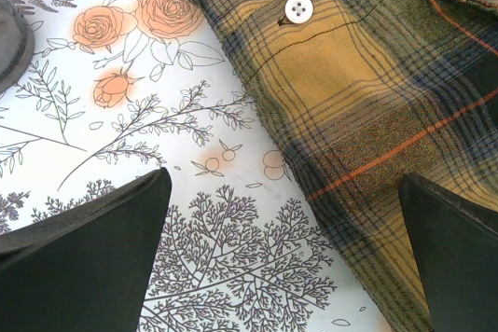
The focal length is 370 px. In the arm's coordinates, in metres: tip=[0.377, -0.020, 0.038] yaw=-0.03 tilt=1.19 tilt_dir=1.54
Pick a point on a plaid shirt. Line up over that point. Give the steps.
Plaid shirt: pixel (436, 67)
Where the gripper would land: (284, 192)
Error right in the picture: about 0.066 m
Error up in the picture: about 0.047 m
Picture right, in the arm's axes = (cos(yaw), sin(yaw)) = (cos(-0.03), sin(-0.03)) = (1.000, -0.030)
Picture up, in the arm's axes = (-sin(yaw), cos(yaw)) = (0.030, 1.000)
Move = error right * picture right + error up * picture up = 0.066 * (1.000, -0.030) + 0.047 * (0.030, 1.000) = (0.067, 0.045) m
New position = tip + move = (0.377, -0.020) + (0.067, 0.045) = (0.444, 0.025) m
Length of the move = sqrt(0.067^2 + 0.045^2) = 0.081 m
Lined up to begin with (within 0.02 m)? 0.081 >= 0.02, so no
